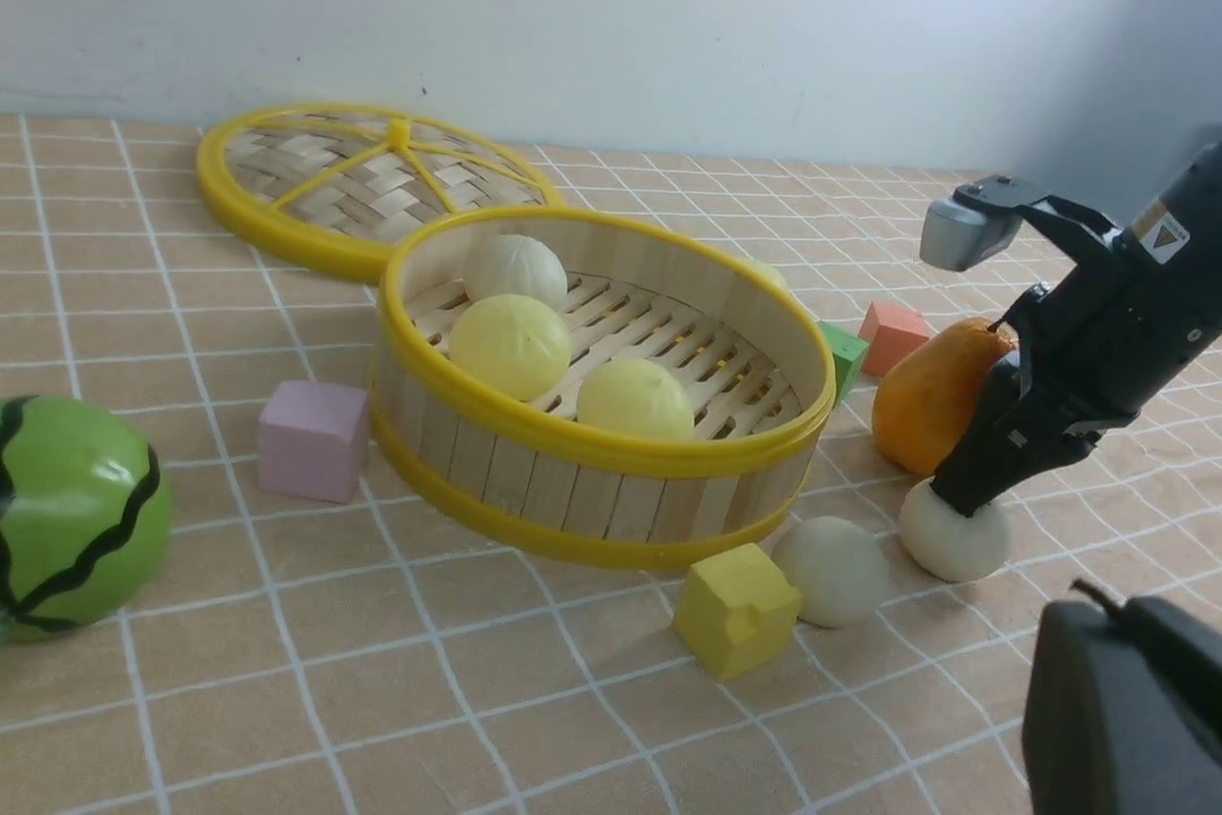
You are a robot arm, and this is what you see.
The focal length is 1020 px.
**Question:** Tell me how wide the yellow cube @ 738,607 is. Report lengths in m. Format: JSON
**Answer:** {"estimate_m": 0.047}

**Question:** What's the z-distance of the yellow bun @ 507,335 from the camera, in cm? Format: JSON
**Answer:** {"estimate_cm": 46.2}

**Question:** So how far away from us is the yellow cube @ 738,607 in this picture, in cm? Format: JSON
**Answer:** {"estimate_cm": 39.0}

